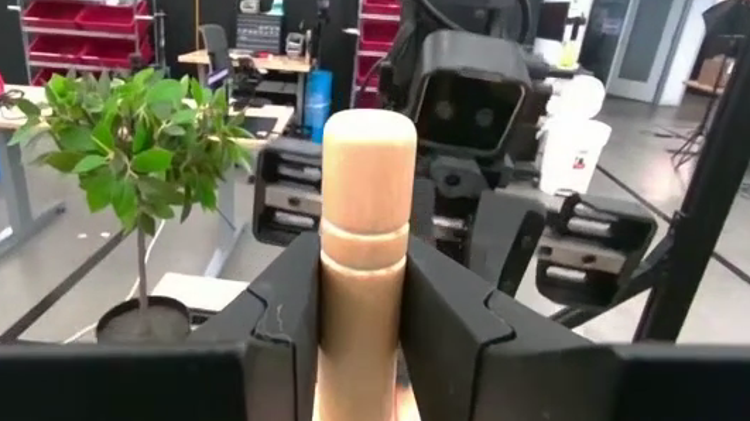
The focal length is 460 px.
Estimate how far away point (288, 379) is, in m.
0.060
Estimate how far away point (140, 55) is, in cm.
447.6
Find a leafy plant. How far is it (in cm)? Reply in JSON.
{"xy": [144, 130], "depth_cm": 47.4}
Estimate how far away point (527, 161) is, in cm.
398.3
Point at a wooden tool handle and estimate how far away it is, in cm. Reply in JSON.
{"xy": [370, 136], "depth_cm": 7.5}
